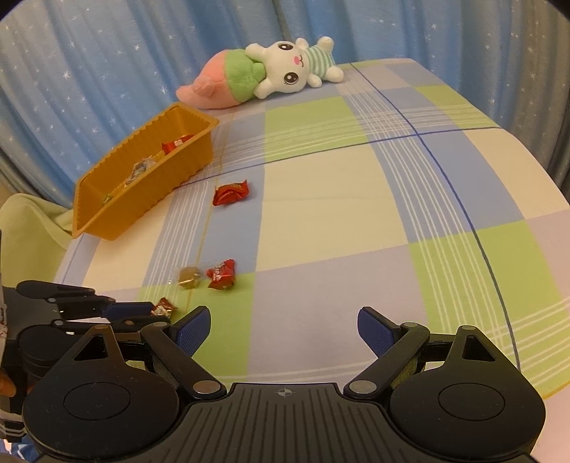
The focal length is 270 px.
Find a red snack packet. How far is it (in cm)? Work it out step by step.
Position in the image: (230, 193)
Edge pixels: (213, 197), (248, 189)
Size in the image = √((248 − 213)² + (197 − 189)²) = 36 px
Real size ≈ 4.5 cm
Distance = focal length × real size / size in the image = 270 × 4.5 / 36 = 33.8 cm
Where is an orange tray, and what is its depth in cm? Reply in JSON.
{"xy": [105, 220], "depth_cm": 32.2}
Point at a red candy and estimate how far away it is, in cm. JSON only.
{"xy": [165, 145], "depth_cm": 40.6}
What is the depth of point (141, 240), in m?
0.34
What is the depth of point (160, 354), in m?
0.07
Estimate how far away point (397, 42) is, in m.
0.53
